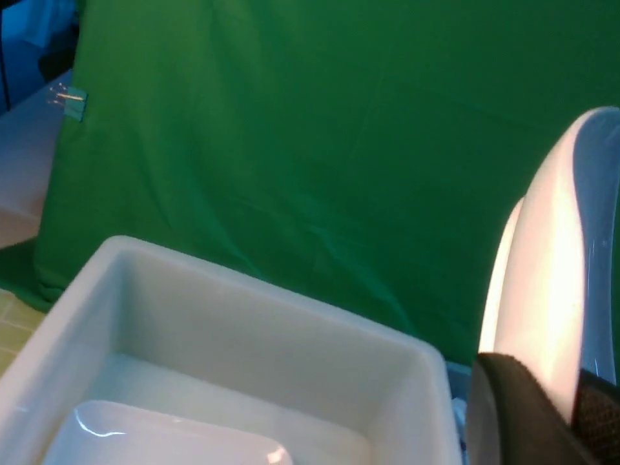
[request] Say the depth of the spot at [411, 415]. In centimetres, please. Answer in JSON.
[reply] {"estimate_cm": 62.8}
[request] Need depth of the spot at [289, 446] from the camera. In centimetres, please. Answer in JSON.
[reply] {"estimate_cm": 67.8}
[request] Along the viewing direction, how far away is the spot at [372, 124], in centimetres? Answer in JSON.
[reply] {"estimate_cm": 60.7}
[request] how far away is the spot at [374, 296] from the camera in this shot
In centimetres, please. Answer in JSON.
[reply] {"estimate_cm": 71.5}
